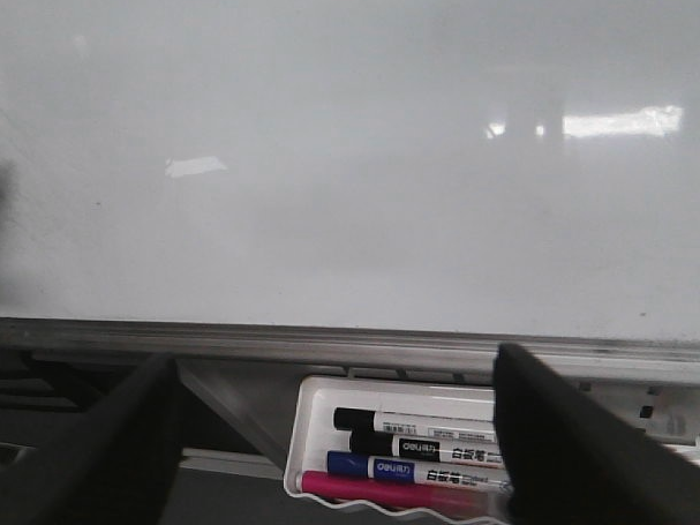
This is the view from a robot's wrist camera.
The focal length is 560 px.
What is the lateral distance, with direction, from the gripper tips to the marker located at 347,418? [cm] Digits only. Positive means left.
-1.2
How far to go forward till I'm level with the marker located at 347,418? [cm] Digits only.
24.6
